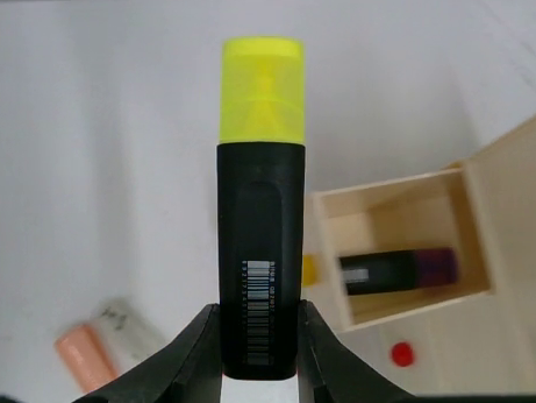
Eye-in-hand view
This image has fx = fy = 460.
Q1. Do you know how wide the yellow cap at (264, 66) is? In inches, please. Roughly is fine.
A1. 1 in wide.

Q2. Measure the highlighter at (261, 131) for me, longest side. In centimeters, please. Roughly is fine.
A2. Approximately 10 cm.

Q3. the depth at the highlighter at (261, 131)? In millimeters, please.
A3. 136 mm or so.

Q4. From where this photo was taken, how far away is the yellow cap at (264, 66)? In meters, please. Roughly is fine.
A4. I'd say 0.14 m.

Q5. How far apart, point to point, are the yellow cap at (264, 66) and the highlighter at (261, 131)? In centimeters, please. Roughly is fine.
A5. It comes to 2 cm.

